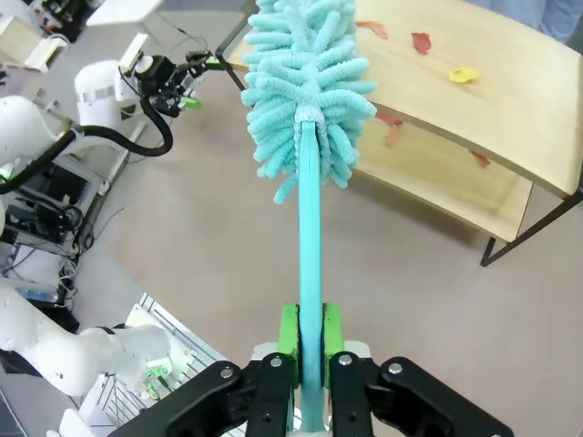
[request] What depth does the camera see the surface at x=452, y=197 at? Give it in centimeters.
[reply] 41.1 centimeters.
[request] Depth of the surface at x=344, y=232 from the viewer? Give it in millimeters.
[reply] 611 millimeters.
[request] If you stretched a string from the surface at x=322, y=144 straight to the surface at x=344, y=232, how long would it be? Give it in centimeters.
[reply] 47.9 centimeters.
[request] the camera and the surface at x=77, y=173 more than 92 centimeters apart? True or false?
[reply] True.
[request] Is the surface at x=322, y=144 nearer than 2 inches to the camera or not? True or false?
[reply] False.
